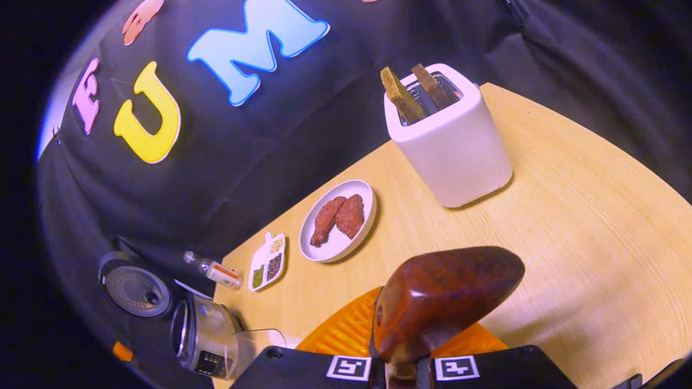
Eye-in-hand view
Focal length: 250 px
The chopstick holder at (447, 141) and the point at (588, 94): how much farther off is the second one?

About 103 millimetres.

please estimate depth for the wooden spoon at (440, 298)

About 52 millimetres.

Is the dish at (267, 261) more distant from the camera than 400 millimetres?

Yes.

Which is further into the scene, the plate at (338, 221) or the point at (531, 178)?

The plate at (338, 221).

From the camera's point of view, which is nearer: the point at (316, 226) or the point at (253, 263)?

The point at (316, 226).

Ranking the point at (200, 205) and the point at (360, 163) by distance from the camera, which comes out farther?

The point at (200, 205).

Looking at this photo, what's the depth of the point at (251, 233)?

About 864 millimetres.

